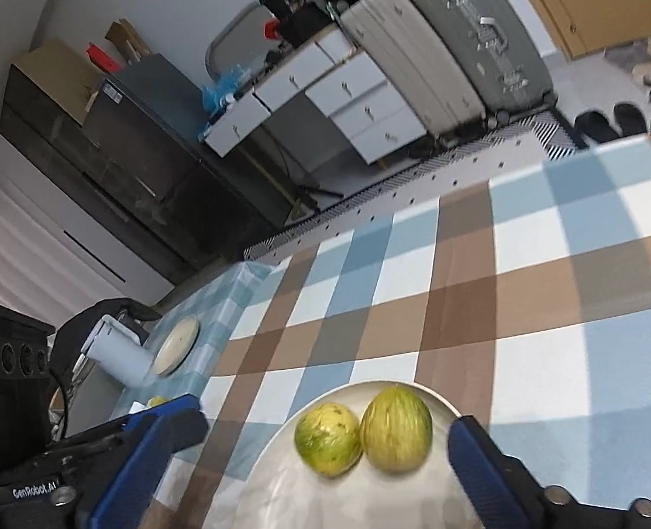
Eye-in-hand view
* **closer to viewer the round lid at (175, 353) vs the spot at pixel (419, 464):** the spot at pixel (419, 464)
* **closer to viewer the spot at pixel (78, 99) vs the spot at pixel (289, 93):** the spot at pixel (289, 93)
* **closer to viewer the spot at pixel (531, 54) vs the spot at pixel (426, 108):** the spot at pixel (531, 54)
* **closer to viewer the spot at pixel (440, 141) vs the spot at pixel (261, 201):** the spot at pixel (440, 141)
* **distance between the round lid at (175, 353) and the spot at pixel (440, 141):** 4.9 feet
